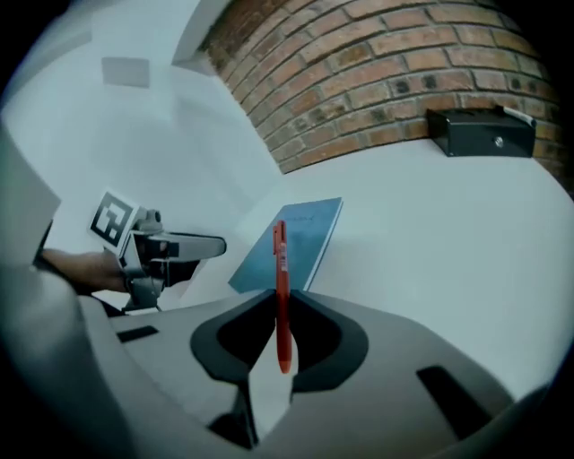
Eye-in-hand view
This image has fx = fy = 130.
<question>Seen from the camera, which is farther off, the spot at (294,178) or the spot at (304,275)?</question>
<answer>The spot at (294,178)</answer>
<question>Seen from the camera, which is farther off, the spot at (284,171) or the spot at (369,176)?</question>
<answer>The spot at (284,171)</answer>
<question>Seen from the camera, which is farther off, the spot at (275,129) or the spot at (293,117)?</question>
<answer>The spot at (275,129)</answer>
<question>Looking at this photo, what's the depth of the spot at (227,122), in m?</question>
<answer>0.409 meters</answer>
<question>Between the spot at (293,117) and the spot at (369,176), what's the distance, in m?</question>
<answer>0.331 meters</answer>
